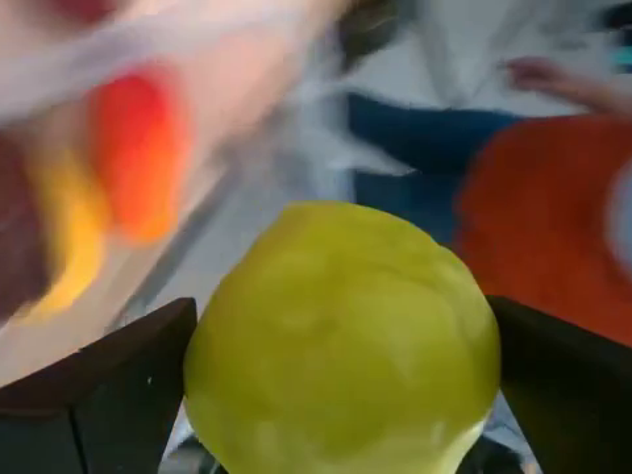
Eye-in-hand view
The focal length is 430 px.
the spot at pixel (228, 202) or the green apple at (341, 335) nearer camera: green apple at (341, 335)
point-to-point distance the spot at pixel (431, 387)–the spot at pixel (299, 299) (inches): 1
more distant of the spot at pixel (483, 20) / the spot at pixel (327, 352): spot at pixel (483, 20)
camera-to-spot at pixel (23, 204) distance (inches): 8
3D distance between the spot at pixel (228, 202) and the spot at pixel (436, 379) (inches): 12
the spot at pixel (299, 299) camera depth (inches): 3
the spot at pixel (436, 379) depth estimate (inches): 3
